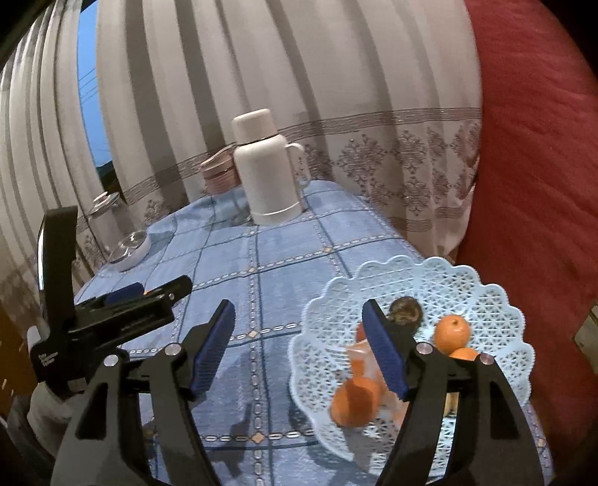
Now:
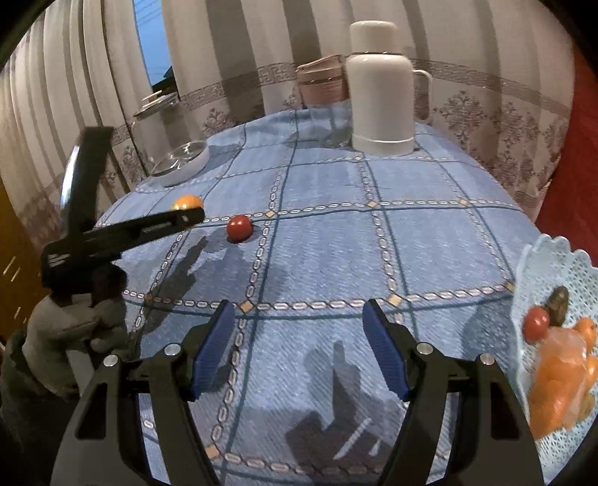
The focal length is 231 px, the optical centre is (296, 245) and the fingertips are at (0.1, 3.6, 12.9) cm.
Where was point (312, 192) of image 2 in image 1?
[214, 268]
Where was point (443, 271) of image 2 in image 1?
[293, 309]
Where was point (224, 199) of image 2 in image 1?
[158, 280]
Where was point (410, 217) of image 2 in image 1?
[278, 274]
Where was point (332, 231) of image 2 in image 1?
[222, 294]
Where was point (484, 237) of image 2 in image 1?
[339, 274]
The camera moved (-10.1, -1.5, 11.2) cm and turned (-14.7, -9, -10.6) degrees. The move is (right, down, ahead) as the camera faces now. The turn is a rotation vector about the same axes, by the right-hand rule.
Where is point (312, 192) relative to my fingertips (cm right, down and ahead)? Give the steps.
In image 1: (214, 268)
Lens distortion: too large to triangulate
Depth by eye ≈ 29.6 cm
Right of the camera = (x − centre x) × depth ÷ focal length = (312 − 296) × 29.6 ÷ 231 = 2.1 cm
Down from the camera = (y − centre y) × depth ÷ focal length = (192 − 245) × 29.6 ÷ 231 = -6.8 cm
Offset = (right, down, depth) − fingertips = (2.1, -6.8, 29.6) − (0.1, 3.6, 12.9) = (2.0, -10.4, 16.7) cm
Between the fingers? no
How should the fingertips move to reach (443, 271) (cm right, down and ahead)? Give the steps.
In image 1: (293, 309)
Lens distortion: too large to triangulate
Depth by eye ≈ 17.8 cm
Right of the camera ≈ 13.4 cm
Down from the camera ≈ 2.5 cm
Offset = (right, down, depth) − fingertips = (13.4, 2.5, 17.8) − (0.1, 3.6, 12.9) = (13.3, -1.1, 4.9) cm
Between the fingers? no
